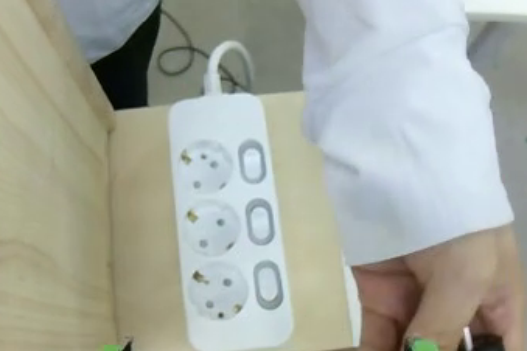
In reality, the white power strip at [230, 246] is 6.6 centimetres wide.
Along its longest axis, the white power strip at [230, 246] measures 17.4 centimetres.
From the viewpoint of this photo, the white power strip at [230, 246] is 36.3 centimetres away.
